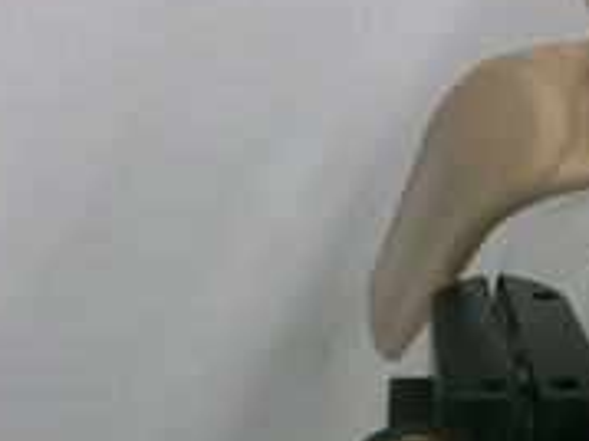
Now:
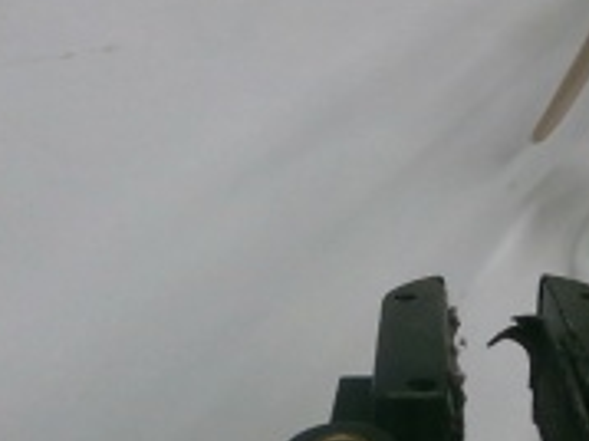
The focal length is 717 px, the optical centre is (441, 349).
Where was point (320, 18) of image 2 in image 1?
out of view
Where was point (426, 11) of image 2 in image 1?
[138, 14]
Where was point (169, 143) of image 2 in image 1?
out of view
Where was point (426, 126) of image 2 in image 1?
[168, 263]
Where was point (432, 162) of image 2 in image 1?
[190, 338]
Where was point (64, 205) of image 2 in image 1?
out of view
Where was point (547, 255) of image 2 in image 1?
out of view
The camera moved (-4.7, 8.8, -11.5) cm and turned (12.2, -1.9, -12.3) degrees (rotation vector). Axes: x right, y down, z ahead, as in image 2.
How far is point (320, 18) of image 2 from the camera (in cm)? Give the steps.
Match in image 1: out of view, so can't triangulate
Depth ≈ 28.8 cm
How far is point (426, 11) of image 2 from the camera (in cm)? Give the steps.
Match in image 1: (138, 14)
Lens distortion: small
Corrected for the turn = (138, 14) rotated by (-12.2, 1.9, 12.3) degrees = (243, 139)
Disparity in x = 243 - 426 = -183 px
Pixels from centre = 243 - 441 = -198 px
Depth = (focal length * move right - pixels from centre * move ahead) / disparity = (717 * (-4.7) - (-198) * (-11.5)) / (-183) = (-3369.9 - 2277) / (-183) = -5646.9 / (-183) = 30.9 cm
